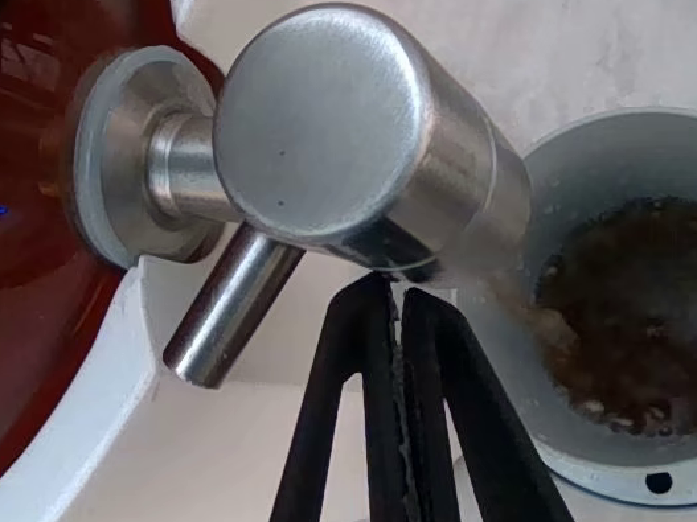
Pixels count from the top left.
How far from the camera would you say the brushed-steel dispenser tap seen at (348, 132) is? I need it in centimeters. 8.2 centimeters
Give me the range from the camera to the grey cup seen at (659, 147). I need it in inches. 7.9 inches
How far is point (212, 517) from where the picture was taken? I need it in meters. 0.187 meters
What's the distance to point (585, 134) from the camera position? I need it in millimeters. 193 millimeters
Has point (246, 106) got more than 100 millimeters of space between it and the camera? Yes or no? no
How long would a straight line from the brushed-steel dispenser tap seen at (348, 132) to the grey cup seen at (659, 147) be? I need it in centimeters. 13.8 centimeters
